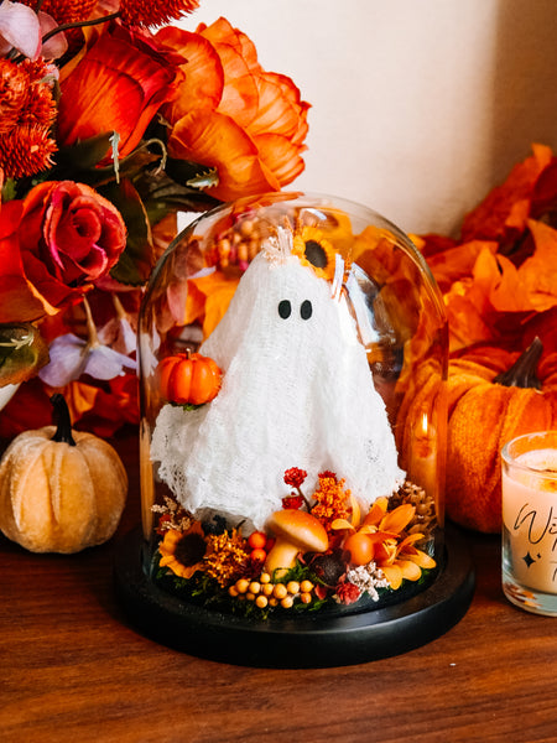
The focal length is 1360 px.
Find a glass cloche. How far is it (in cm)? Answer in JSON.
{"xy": [291, 422], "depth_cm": 57.7}
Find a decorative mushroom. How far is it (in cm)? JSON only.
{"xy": [293, 539], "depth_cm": 56.3}
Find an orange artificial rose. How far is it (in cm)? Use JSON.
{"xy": [234, 113], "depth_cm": 68.0}
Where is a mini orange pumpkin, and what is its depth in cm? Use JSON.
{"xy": [189, 378], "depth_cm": 57.8}
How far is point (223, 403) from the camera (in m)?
0.582
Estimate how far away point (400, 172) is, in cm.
90.3
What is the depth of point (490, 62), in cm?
90.3
